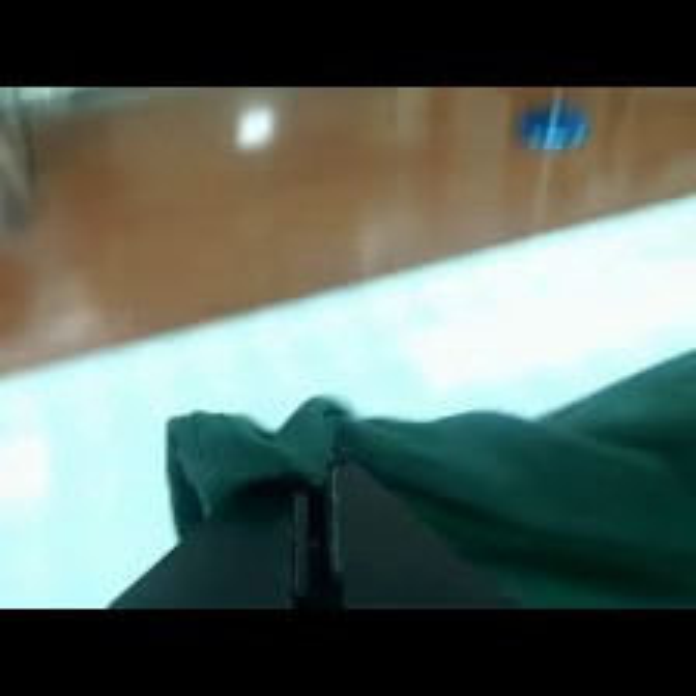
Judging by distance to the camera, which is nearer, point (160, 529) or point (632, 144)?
point (160, 529)

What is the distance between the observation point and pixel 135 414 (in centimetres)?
84.6

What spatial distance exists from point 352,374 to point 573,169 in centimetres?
48.7

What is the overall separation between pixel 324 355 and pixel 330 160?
0.392m

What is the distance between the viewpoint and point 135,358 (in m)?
0.900

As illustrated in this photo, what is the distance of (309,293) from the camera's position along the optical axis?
953mm

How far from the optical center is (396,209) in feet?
3.437

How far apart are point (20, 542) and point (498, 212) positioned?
723 mm

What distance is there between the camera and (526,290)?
92.8 cm

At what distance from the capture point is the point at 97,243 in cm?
104.3

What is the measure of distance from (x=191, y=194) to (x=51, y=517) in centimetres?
53.5

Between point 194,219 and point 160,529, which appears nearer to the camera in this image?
point 160,529

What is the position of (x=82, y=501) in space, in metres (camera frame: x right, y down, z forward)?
(-0.252, 0.147, 0.775)

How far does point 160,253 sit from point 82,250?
11.2 cm

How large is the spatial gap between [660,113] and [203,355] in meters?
0.801

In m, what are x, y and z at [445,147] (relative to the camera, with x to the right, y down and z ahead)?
(0.185, -0.324, 1.136)

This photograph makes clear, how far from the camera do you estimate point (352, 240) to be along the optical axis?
1013 millimetres

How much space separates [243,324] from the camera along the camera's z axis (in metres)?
0.925

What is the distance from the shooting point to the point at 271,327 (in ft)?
3.016

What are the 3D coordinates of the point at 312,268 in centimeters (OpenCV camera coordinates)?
(-1.6, -12.0, 98.3)
